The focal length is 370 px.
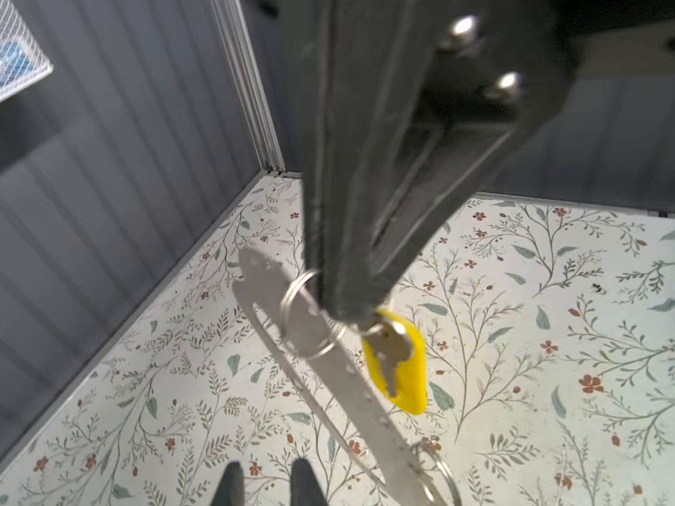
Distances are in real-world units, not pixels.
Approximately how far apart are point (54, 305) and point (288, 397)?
36.4cm

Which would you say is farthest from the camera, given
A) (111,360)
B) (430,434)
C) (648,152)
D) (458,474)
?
(648,152)

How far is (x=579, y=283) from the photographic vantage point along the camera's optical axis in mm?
499

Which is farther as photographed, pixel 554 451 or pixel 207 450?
pixel 207 450

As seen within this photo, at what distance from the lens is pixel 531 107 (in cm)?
10.1

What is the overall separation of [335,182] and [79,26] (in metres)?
0.57

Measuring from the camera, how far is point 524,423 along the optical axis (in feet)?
1.30

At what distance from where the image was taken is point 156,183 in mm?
599

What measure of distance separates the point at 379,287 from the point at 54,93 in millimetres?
544

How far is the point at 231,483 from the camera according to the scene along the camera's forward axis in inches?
3.08

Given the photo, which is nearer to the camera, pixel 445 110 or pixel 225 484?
pixel 225 484

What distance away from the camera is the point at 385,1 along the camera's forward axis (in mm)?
72

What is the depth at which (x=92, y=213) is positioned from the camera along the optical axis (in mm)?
504

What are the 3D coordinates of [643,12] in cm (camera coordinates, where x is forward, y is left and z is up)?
(8.7, -5.7, 4.3)

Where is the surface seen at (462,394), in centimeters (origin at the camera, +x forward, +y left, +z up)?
(42.0, -12.5, -14.0)

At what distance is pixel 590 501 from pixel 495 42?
0.39 m

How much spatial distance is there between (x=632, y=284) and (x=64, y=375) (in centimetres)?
75.6

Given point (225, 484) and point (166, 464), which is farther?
point (166, 464)

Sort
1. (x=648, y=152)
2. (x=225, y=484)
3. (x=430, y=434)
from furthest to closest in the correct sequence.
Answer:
(x=648, y=152)
(x=430, y=434)
(x=225, y=484)

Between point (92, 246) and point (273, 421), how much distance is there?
14.49 inches

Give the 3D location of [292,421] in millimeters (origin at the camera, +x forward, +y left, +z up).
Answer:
(416, 54, -180)

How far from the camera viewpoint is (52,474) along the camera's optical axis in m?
0.40

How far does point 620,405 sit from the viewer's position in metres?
0.40
